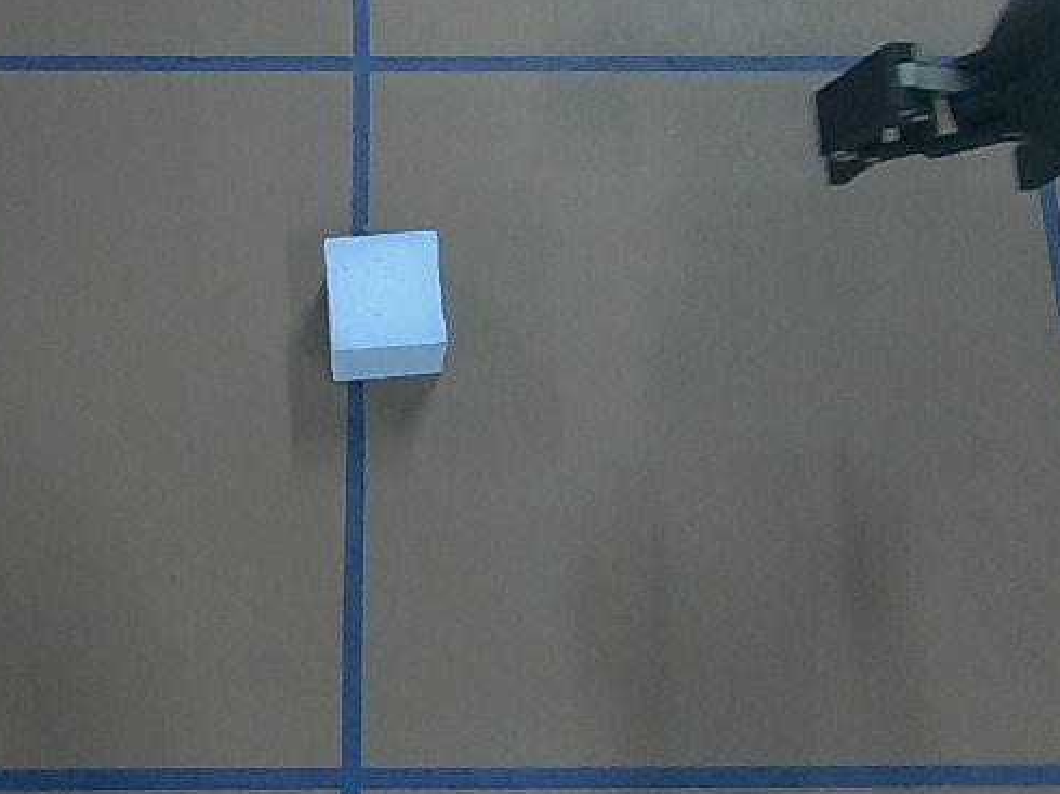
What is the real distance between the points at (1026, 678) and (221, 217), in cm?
49.4
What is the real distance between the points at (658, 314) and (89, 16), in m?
0.380
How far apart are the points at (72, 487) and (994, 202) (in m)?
0.542
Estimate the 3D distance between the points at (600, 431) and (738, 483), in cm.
7.9
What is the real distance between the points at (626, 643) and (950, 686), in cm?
16.8
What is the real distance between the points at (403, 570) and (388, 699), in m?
0.066
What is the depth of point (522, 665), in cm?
78.1
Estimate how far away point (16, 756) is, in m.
0.761
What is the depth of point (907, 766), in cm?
76.0
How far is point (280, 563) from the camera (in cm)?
79.5
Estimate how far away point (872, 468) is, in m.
0.819
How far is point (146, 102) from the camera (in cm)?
88.9
